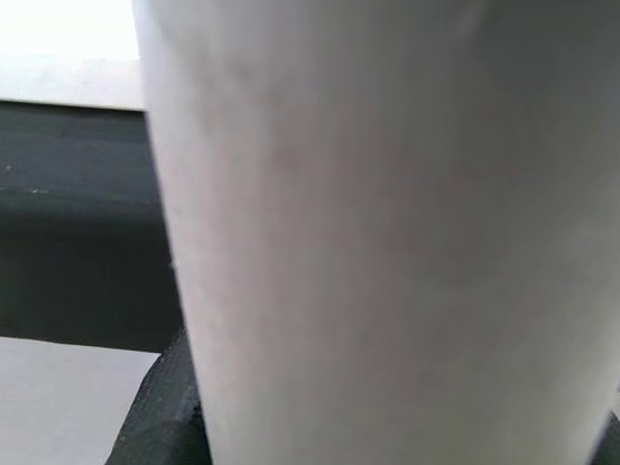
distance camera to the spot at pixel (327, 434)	62 millimeters.
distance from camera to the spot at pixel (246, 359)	61 millimeters.
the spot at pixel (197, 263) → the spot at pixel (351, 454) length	33 millimeters.
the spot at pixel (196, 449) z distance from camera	65 millimeters.
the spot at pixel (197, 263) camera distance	61 millimeters.
